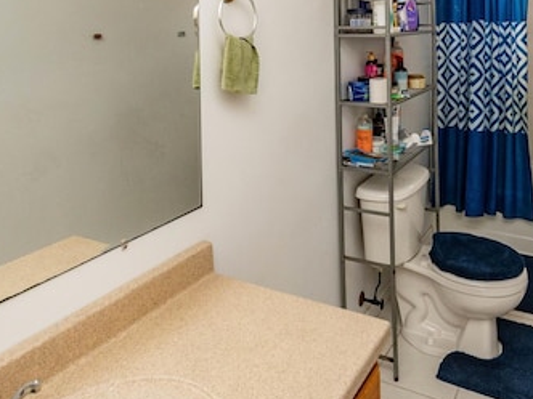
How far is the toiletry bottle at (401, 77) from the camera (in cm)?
242.8
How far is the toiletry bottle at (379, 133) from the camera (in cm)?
234.2
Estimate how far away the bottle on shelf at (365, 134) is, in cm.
227.5
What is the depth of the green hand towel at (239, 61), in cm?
152.1
